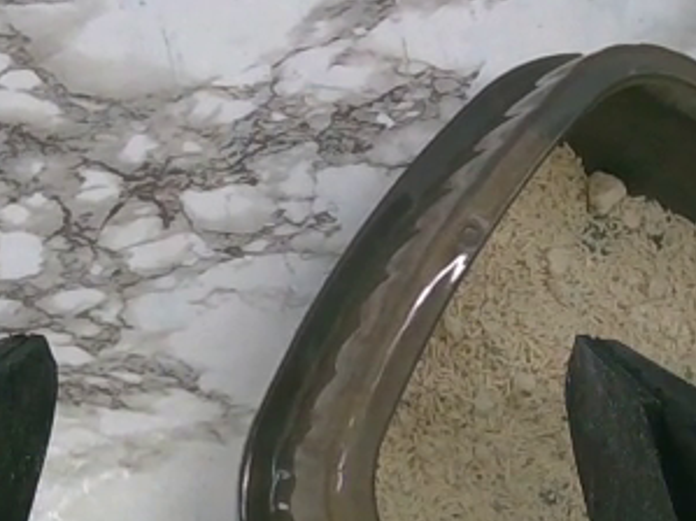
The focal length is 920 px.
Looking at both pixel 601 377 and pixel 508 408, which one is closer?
pixel 601 377

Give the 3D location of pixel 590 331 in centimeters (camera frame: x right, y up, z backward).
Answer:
(10.3, -3.0, -38.9)

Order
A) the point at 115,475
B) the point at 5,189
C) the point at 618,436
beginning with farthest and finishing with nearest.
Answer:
the point at 5,189, the point at 115,475, the point at 618,436

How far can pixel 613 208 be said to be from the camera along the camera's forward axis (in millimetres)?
411

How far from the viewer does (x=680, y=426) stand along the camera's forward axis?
10.1 cm

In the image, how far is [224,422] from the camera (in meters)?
0.372

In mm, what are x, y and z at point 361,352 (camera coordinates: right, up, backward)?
(4, -28, -279)

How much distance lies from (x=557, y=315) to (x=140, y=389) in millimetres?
176

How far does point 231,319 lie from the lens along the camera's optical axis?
385mm

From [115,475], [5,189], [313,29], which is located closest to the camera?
[115,475]

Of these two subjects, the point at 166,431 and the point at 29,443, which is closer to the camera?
the point at 29,443

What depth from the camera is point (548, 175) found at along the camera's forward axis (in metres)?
0.415

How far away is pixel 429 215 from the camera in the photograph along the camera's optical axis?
0.978 ft

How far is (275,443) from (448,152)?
0.120 meters

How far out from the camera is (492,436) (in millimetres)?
372

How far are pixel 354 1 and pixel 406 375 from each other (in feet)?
0.747

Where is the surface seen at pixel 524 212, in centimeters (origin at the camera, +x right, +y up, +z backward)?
(7.9, 2.1, -40.6)

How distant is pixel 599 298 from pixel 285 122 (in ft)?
0.526

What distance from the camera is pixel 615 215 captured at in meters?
0.416

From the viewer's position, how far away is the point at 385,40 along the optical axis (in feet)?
1.421

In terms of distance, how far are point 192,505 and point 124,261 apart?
0.105 metres

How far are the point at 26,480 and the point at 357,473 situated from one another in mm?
140
